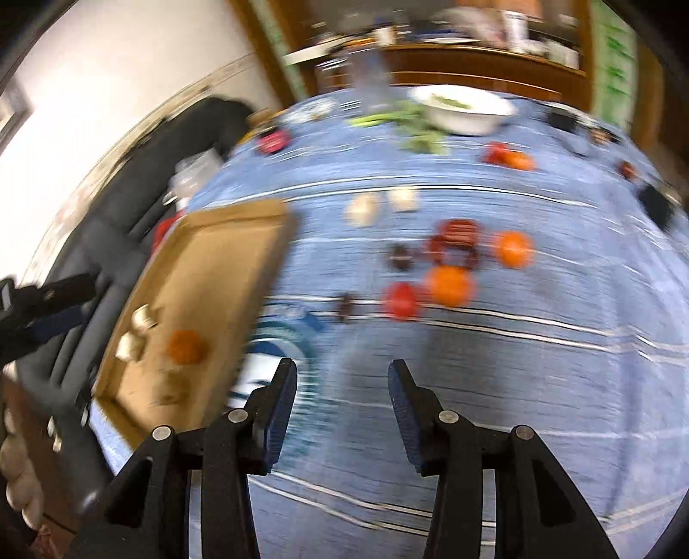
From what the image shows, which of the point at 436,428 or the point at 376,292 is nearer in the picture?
the point at 436,428

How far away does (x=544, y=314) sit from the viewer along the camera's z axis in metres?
0.166

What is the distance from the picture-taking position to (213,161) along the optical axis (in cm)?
74.4

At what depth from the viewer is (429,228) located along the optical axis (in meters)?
0.240

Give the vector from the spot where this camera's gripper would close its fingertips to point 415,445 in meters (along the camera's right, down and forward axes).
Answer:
(0.022, 0.009, -0.060)

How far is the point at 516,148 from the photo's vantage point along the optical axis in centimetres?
26.7

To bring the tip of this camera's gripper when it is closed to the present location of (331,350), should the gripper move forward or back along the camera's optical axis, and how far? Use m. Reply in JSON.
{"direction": "forward", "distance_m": 0.077}

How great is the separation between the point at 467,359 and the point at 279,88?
5.199ft

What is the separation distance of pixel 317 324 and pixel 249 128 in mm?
1282

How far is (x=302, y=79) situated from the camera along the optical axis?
0.959 m

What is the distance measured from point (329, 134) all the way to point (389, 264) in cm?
32.4

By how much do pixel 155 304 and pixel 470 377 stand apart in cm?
38.1

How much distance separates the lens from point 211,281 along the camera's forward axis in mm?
289

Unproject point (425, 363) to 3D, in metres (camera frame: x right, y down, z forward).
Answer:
(0.061, 0.048, 0.180)

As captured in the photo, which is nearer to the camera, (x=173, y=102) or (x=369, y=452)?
(x=369, y=452)

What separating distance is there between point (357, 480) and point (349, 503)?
19mm

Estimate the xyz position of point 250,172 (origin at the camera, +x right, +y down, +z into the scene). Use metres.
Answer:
(-0.156, -0.215, 0.405)

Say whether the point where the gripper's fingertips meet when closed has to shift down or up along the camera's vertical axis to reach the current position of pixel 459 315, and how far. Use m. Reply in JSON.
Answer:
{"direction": "up", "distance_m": 0.022}

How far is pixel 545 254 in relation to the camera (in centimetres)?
18.9

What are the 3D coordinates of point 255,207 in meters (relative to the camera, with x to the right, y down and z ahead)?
(-0.100, -0.105, 0.287)

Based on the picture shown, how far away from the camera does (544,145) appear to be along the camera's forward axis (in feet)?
0.789

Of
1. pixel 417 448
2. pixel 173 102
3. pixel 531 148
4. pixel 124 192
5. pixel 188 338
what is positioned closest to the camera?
pixel 417 448

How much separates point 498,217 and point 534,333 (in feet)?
0.406

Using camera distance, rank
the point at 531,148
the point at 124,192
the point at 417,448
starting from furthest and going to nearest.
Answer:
the point at 124,192 > the point at 531,148 > the point at 417,448

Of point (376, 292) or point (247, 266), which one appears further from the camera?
point (247, 266)

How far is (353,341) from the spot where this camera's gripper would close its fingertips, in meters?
0.076

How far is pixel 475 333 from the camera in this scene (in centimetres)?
18.0
